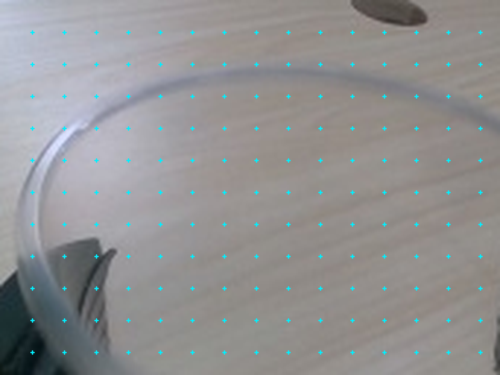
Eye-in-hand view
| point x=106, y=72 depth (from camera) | 29.1 centimeters |
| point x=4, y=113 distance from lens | 25.3 centimeters |
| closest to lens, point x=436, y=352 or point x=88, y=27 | point x=436, y=352 |
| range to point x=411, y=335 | 18.9 centimeters |
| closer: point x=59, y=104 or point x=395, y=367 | point x=395, y=367 |
